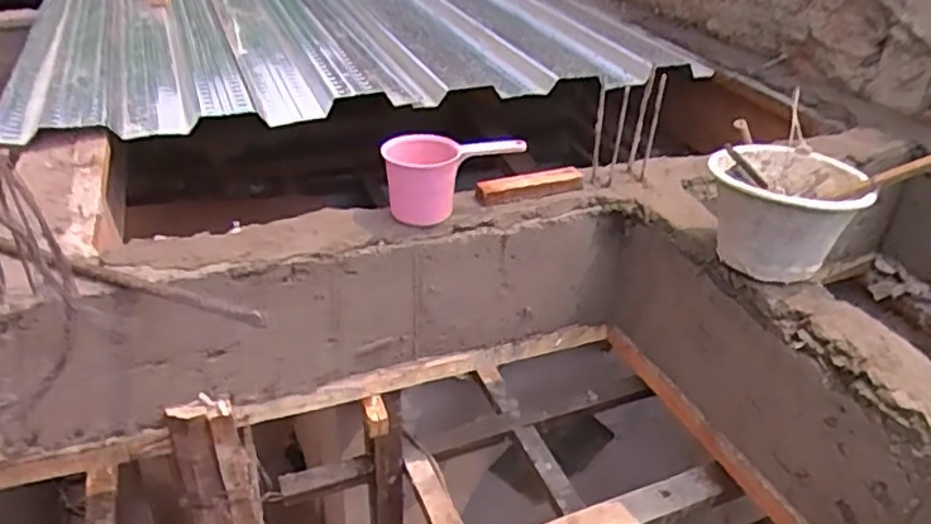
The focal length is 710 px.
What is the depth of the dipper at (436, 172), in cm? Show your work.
Endpoints: (379, 150), (526, 150)
Actual span ~ 28.5 cm
Span in the image = 526 - 379 = 147 px
Distance = focal length * actual span / span in the image = 710 * 28.5 / 147 = 137.7 cm
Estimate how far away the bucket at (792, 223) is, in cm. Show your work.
Endpoints: (717, 196), (879, 196)
Actual span ~ 27.4 cm
Span in the image = 879 - 717 = 162 px
Distance = focal length * actual span / span in the image = 710 * 27.4 / 162 = 120.1 cm
